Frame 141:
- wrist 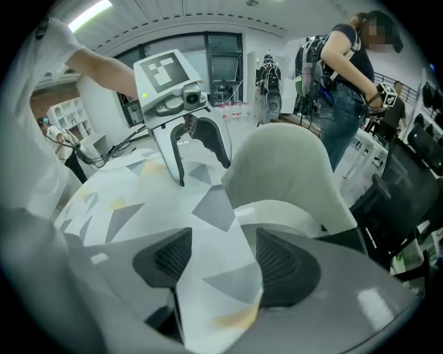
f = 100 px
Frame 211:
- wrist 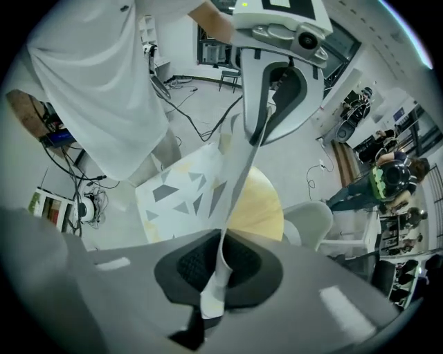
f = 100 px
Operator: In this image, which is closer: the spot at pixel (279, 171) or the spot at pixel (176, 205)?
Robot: The spot at pixel (176, 205).
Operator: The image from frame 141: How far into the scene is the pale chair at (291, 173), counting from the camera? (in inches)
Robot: 11.9 inches.
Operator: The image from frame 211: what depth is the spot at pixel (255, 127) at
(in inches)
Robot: 3.8 inches.
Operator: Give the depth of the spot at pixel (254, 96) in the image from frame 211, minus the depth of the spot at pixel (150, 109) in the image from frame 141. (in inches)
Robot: -1.4 inches.
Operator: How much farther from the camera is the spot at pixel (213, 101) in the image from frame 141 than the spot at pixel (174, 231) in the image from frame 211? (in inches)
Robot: 88.2 inches.
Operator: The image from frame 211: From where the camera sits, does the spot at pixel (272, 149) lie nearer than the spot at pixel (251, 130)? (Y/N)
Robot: N.
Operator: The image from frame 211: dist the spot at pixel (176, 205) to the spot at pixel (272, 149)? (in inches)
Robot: 65.9 inches.
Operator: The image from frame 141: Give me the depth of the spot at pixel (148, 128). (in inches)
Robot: 5.0 inches.
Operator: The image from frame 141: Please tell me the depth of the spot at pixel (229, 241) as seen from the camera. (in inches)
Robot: 4.7 inches.
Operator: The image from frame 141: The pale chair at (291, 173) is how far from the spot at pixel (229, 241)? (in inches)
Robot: 11.7 inches.
